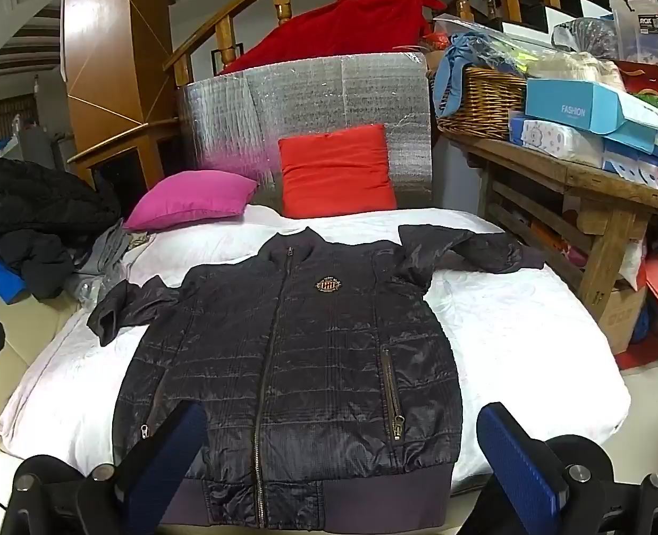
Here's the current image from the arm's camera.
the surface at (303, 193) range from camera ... 1139 millimetres.
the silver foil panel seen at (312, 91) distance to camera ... 1148 millimetres.
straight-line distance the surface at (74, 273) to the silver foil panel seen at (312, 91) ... 1042 millimetres.
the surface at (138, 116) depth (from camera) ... 990 millimetres.
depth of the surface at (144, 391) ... 423 millimetres.
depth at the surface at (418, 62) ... 1031 millimetres.
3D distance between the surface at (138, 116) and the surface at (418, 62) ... 1058 millimetres.
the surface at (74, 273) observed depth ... 727 millimetres.
